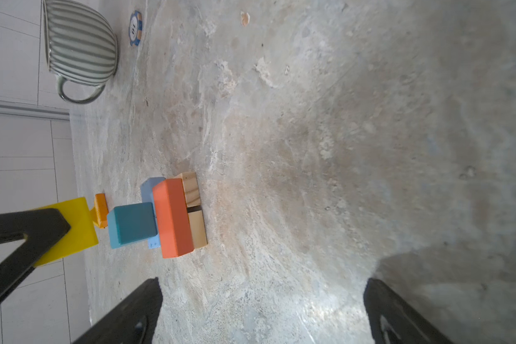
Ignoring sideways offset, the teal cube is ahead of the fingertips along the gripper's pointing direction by 7.8 centimetres.
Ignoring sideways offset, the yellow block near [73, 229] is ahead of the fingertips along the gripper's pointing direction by 5.0 centimetres.
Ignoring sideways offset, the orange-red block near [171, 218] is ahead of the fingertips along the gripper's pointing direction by 7.5 centimetres.
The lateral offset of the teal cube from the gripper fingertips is 10.7 centimetres to the left.
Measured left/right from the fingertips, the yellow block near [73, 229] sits 12.5 centimetres to the left.
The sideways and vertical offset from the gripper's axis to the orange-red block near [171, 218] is 7.0 centimetres to the left and 2.0 centimetres down.
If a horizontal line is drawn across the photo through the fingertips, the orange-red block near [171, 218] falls above it.
